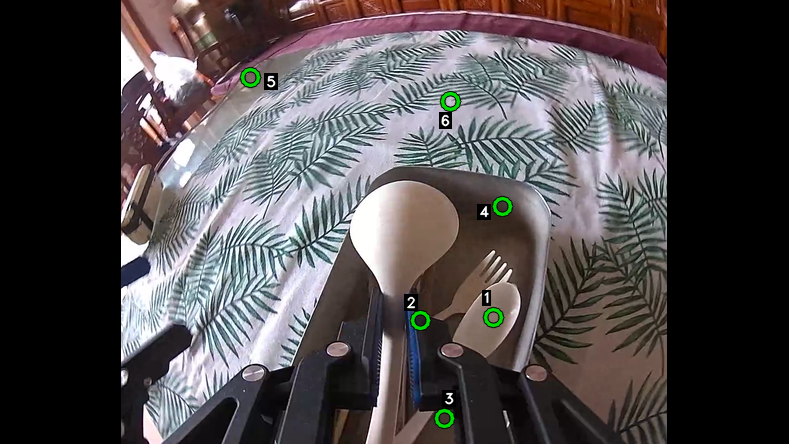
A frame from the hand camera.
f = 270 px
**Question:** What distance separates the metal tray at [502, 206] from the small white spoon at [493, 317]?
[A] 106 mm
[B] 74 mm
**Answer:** B

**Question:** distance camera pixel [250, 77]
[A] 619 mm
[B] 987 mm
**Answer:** A

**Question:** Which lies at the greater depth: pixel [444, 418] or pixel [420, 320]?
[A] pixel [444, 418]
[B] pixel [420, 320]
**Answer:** A

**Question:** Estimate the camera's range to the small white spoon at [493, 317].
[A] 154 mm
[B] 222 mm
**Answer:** A

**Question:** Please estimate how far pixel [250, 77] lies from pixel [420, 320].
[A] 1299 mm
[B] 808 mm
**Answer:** B

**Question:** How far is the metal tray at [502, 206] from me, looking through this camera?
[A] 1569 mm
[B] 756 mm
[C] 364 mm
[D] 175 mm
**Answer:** D

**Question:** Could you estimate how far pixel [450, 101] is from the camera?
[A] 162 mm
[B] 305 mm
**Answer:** B

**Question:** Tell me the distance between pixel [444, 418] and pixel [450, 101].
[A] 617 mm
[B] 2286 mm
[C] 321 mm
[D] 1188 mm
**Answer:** C

